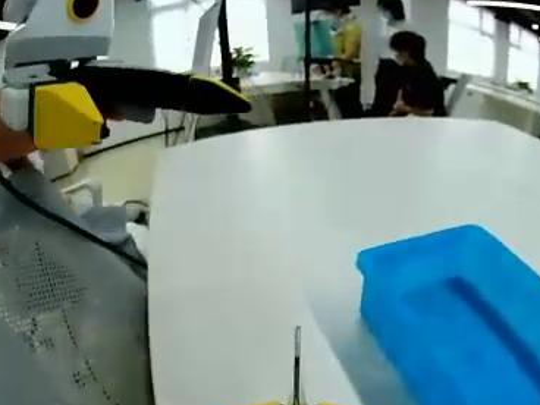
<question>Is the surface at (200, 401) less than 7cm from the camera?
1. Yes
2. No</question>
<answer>2. No</answer>
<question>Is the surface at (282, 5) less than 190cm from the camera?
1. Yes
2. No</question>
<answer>2. No</answer>
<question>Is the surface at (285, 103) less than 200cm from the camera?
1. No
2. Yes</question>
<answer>1. No</answer>
